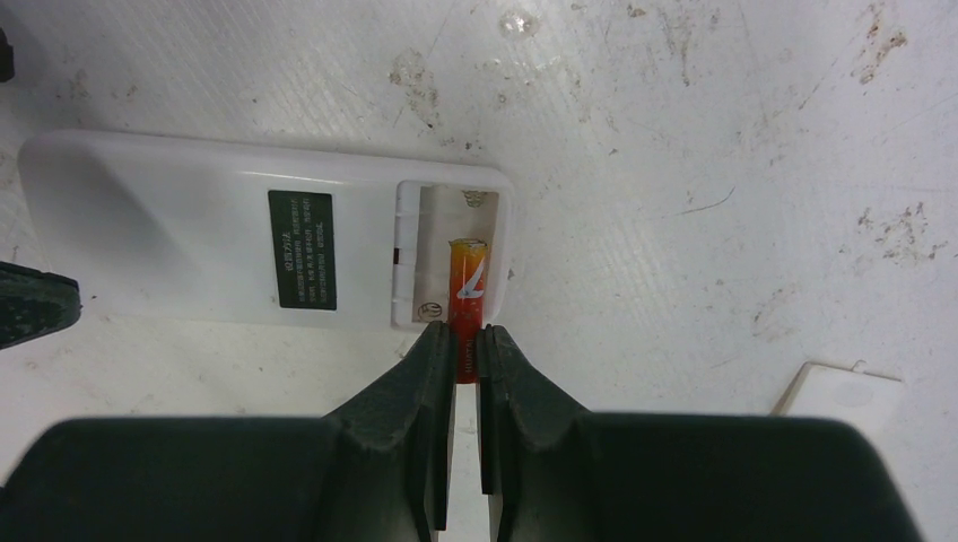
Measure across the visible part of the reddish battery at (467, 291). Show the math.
Physical span ≈ 4.2 cm
Endpoints: (466, 383), (469, 240)
Apparent span = √((469 - 466)² + (383 - 240)²) = 143 px
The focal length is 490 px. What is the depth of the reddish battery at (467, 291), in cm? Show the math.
Depth = focal length × physical span / apparent span = 490 × 4.2 / 143 = 14.4 cm
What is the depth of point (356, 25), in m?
0.130
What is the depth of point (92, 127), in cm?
13.8
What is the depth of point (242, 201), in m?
0.132
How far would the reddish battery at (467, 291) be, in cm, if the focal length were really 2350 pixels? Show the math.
Depth = focal length × physical span / apparent span = 2350 × 4.2 / 143 = 69.0 cm
